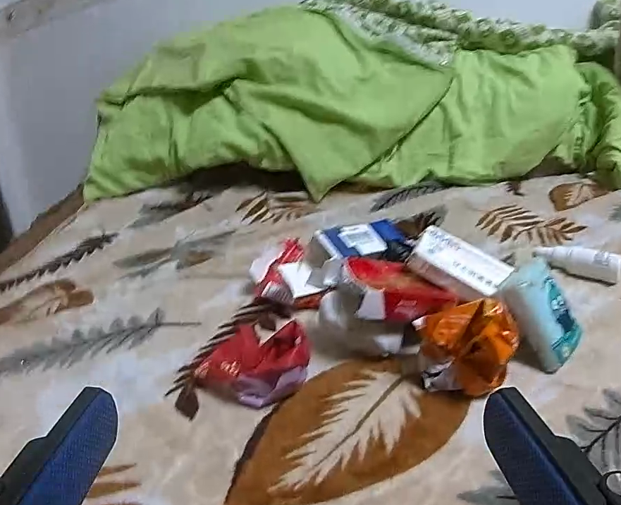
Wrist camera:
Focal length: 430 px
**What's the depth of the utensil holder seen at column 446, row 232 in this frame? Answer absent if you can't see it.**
absent

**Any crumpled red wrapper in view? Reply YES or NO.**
YES.

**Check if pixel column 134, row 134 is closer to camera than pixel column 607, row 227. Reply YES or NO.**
NO.

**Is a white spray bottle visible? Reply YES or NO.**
YES.

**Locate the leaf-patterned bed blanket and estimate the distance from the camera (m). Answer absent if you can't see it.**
column 346, row 451, 0.231 m

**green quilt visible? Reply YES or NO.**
YES.

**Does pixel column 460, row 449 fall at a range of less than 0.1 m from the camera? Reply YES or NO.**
NO.

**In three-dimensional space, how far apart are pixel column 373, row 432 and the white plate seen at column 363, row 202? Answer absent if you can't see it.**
absent

